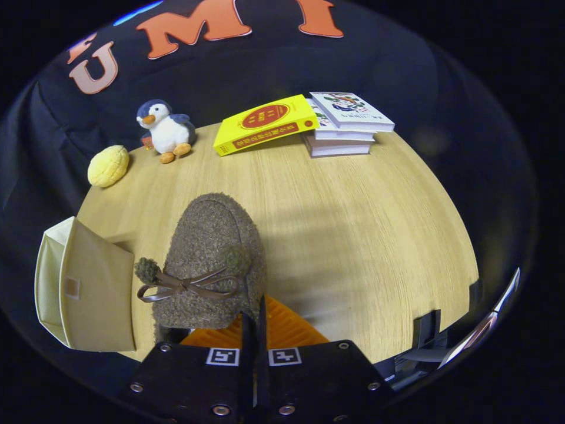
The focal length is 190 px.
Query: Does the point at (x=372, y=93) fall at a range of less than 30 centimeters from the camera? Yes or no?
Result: no
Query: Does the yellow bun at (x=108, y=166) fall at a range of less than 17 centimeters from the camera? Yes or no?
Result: no
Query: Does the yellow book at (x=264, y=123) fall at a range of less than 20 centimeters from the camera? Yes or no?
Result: no
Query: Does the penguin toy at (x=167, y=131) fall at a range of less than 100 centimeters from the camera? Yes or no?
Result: yes
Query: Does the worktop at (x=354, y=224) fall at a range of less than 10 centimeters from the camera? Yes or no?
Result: no
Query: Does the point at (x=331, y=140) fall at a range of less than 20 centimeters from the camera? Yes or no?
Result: no
